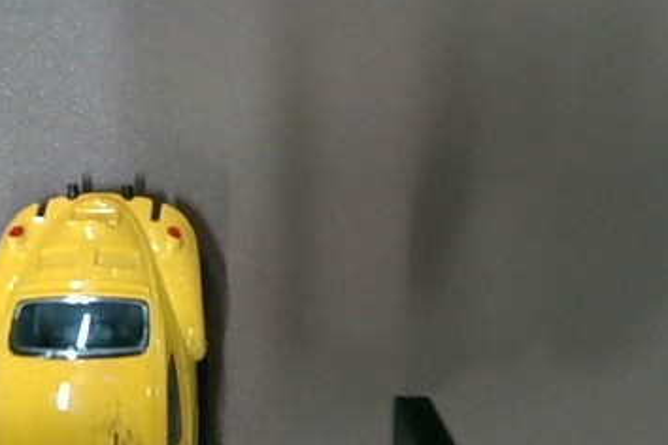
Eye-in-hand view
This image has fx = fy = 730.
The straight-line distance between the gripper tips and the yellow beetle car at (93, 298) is 4.4 cm.
